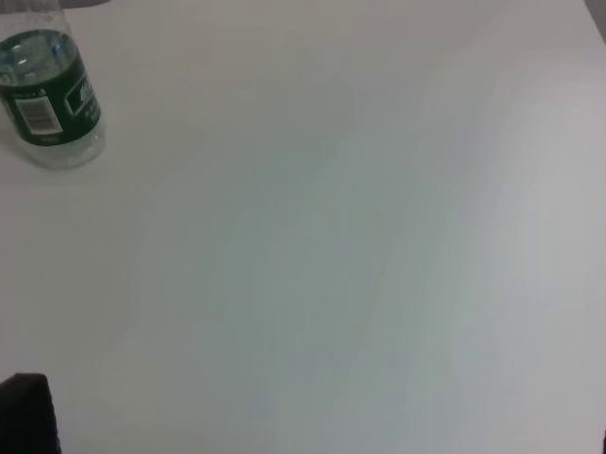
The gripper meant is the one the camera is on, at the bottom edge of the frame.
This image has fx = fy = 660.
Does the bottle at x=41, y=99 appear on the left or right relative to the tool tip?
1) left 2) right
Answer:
1)
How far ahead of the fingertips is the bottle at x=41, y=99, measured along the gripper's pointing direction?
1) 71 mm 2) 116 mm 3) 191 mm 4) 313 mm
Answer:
4)
